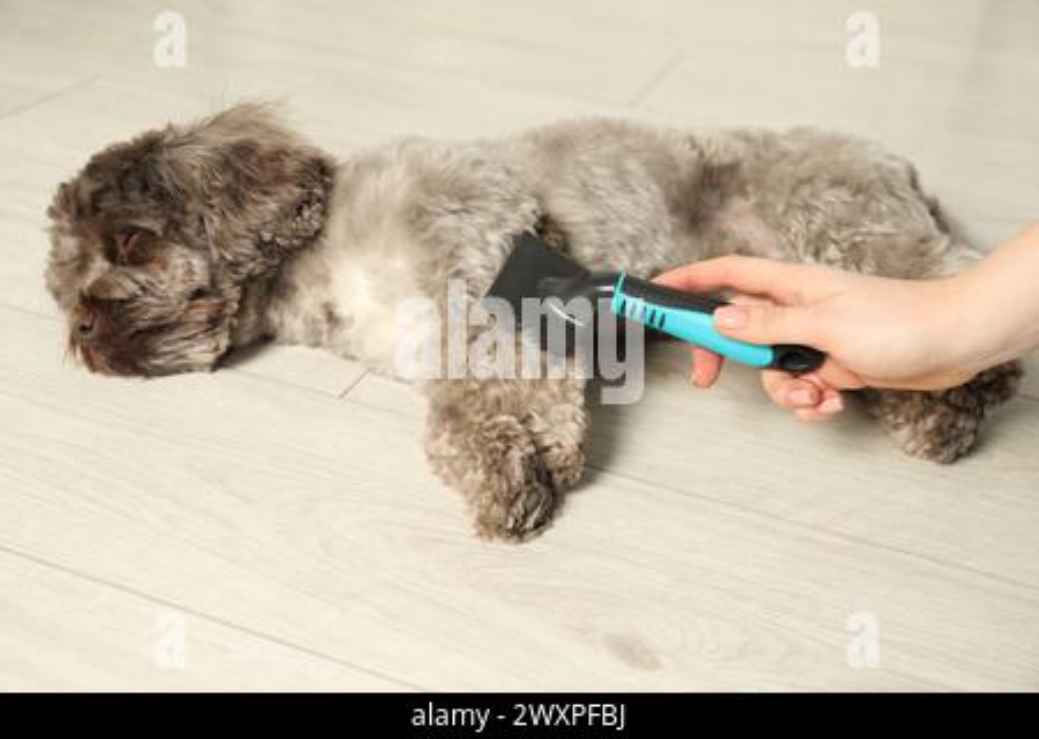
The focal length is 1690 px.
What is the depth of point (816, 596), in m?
0.766
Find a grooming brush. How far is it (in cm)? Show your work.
Location: (631, 305)
Edge pixels: (502, 269), (820, 363)
Span in pixels = sqrt((820 - 502)**2 + (363 - 269)**2) = 332 px
Physical span ~ 15.9 cm
Depth = focal length * physical span / span in pixels = 1690 * 15.9 / 332 = 80.9 cm
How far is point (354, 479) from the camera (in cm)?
82.8
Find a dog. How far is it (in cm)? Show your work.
Location: (462, 215)
Edge pixels: (54, 257), (975, 257)
Span in pixels = 975 - 54 = 921 px
Physical span ~ 48.2 cm
Depth = focal length * physical span / span in pixels = 1690 * 48.2 / 921 = 88.4 cm
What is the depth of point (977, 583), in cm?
77.4
